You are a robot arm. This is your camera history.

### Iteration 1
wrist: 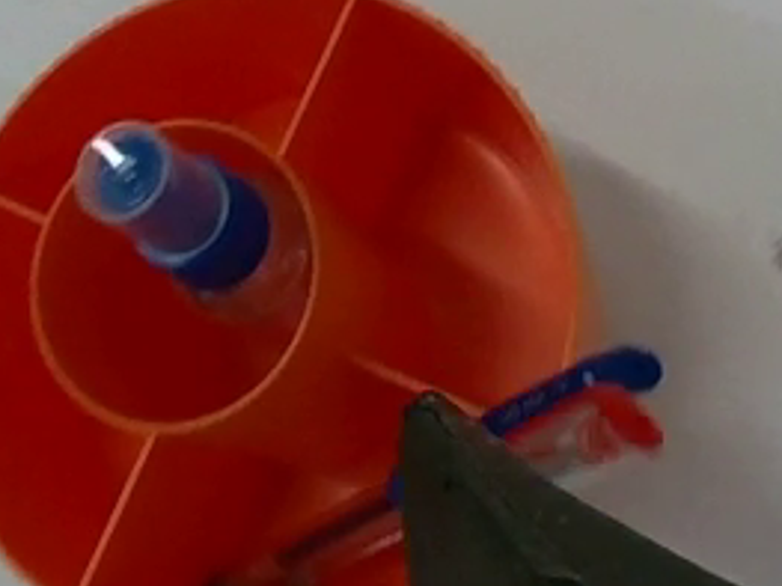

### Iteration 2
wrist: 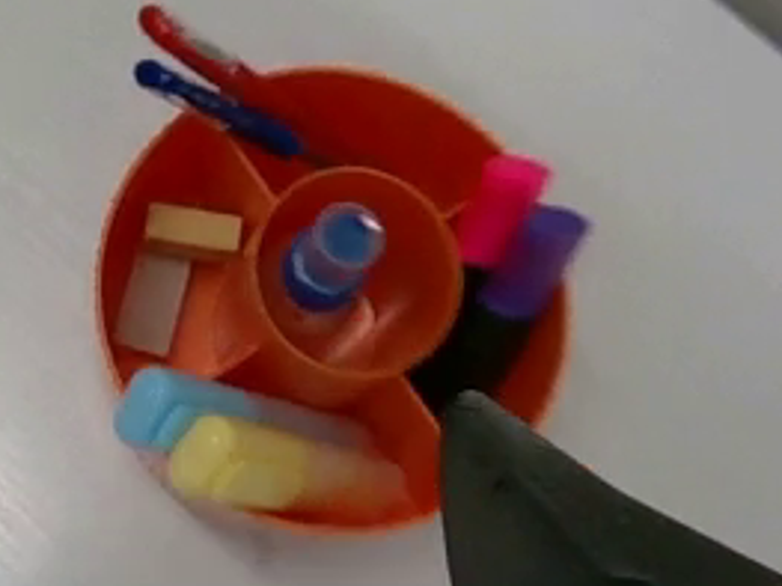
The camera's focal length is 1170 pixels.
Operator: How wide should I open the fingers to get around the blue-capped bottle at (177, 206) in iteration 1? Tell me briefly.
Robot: Looks like 2.2 cm.
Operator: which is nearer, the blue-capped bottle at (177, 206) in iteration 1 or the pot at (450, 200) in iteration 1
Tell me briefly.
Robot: The blue-capped bottle.
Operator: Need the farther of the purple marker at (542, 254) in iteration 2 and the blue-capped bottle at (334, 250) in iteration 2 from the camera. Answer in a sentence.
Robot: That's the purple marker.
